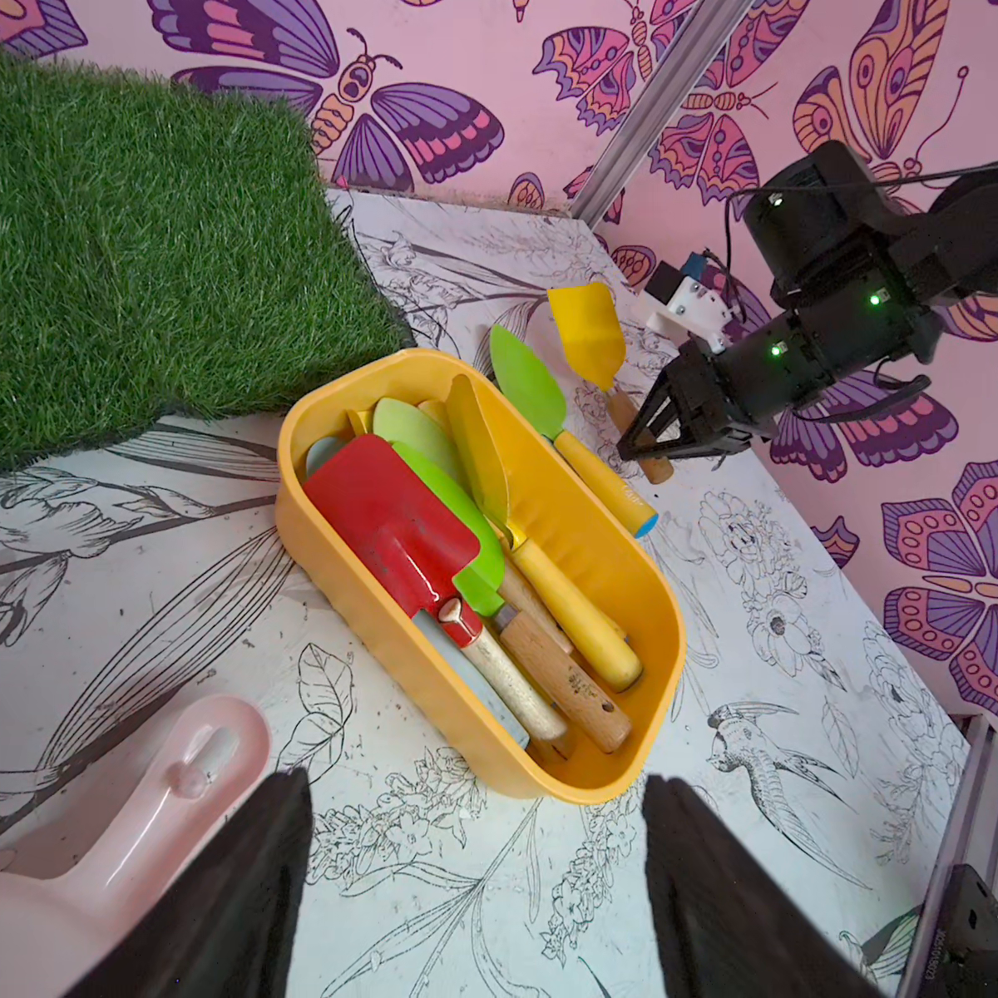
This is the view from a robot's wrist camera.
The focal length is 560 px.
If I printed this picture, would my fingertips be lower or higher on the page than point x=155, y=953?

Higher

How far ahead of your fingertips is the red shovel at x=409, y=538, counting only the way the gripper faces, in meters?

0.186 meters

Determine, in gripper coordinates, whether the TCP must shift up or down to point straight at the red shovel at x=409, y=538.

Down

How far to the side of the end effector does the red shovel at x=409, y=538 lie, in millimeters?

Left by 37 millimeters

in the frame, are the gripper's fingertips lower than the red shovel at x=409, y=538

Yes

